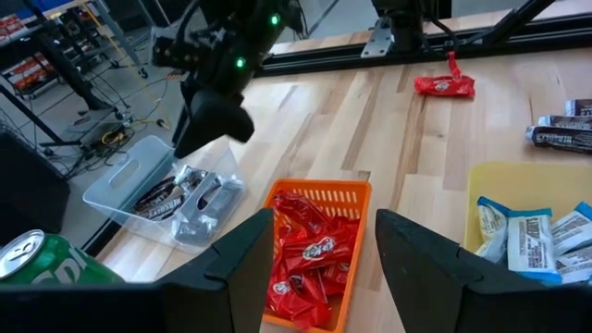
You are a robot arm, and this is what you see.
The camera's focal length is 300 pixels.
> If this camera image were flipped horizontally once, which side of the piled red candy at (x=317, y=240) would the dark brown candy bar at (x=558, y=138) be on: left or right?
left
> Looking through the wrist camera, on which side of the gripper would you not find the dark brown candy bar at (x=558, y=138): right or left?
left
